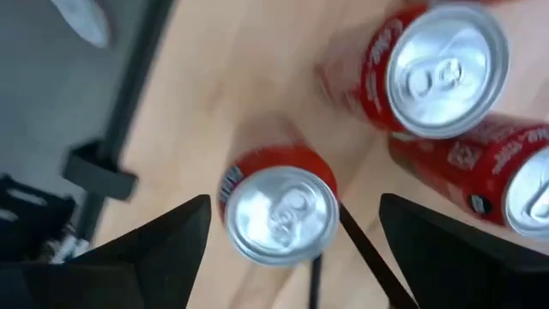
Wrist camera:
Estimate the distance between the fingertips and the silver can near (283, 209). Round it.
2 cm
